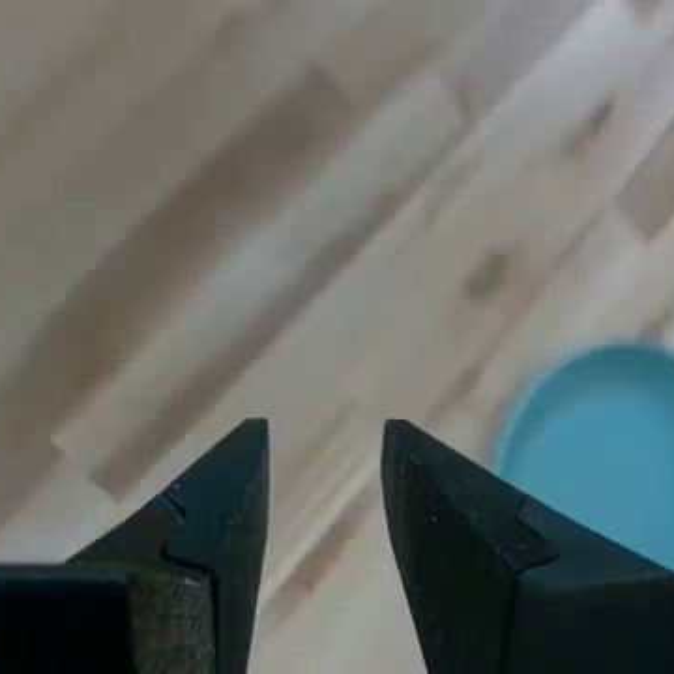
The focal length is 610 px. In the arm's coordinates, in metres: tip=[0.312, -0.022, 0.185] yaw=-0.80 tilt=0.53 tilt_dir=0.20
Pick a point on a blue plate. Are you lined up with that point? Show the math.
Blue plate: at (618, 446)
Going straight down, the gripper lands at: (181, 417)
Error right in the picture: about 0.265 m
Error up in the picture: about -0.021 m
Picture right, in the arm's axes = (cos(yaw), sin(yaw)) = (cos(-0.80), sin(-0.80)) = (0.697, -0.717)
Picture up, in the arm's axes = (-sin(yaw), cos(yaw)) = (0.717, 0.697)
Move = error right * picture right + error up * picture up = 0.265 * (0.697, -0.717) + (-0.021) * (0.717, 0.697) = (0.170, -0.205) m
Target = tip + move = (0.312, -0.022) + (0.170, -0.205) = (0.482, -0.227) m
Length of the move = sqrt(0.170^2 + (-0.205)^2) = 0.266 m
Lined up (within 0.02 m)? 0.266 >= 0.02, so no
